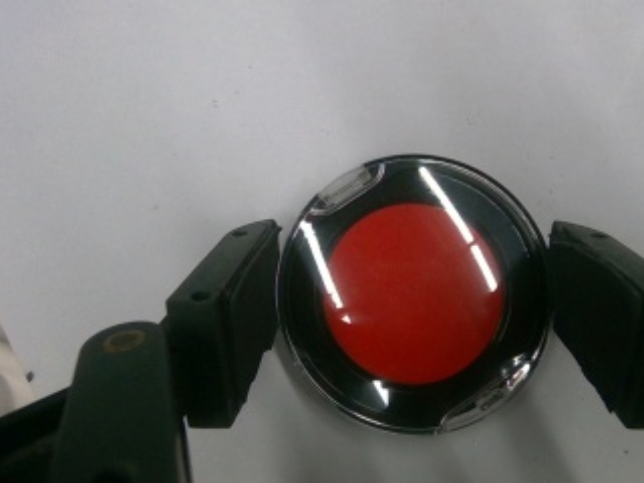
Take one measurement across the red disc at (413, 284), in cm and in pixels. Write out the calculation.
Actual size: about 4.0 cm
Edge pixels: (413, 204), (413, 383)
Apparent size = 383 - 204 = 179 px
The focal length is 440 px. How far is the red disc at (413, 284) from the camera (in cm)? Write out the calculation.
Depth = focal length * actual size / apparent size = 440 * 4.0 / 179 = 9.8 cm
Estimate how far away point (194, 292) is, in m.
0.07
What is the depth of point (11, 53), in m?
0.11
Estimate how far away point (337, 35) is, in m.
0.11
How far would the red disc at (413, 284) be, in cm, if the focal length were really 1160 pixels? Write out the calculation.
Depth = focal length * actual size / apparent size = 1160 * 4.0 / 179 = 25.9 cm
